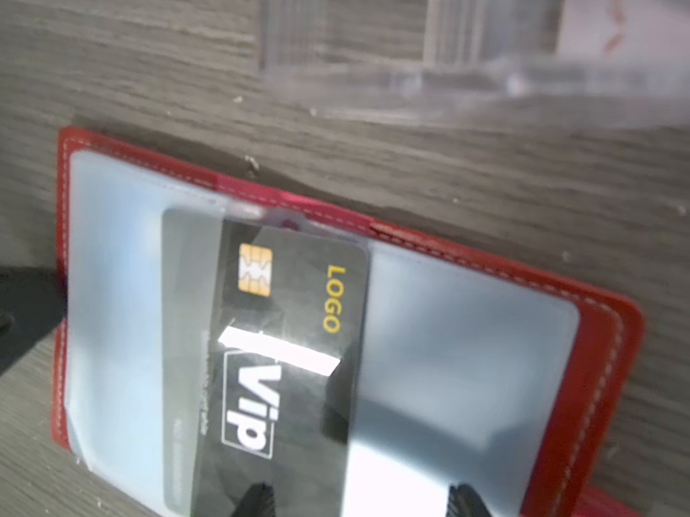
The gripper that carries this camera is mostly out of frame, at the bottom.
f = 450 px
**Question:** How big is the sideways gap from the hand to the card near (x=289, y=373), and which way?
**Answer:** left: 0.7 inches

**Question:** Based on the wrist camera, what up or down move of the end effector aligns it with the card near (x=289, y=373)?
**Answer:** up: 0.5 inches

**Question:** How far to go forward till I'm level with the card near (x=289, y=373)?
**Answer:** 1.0 inches

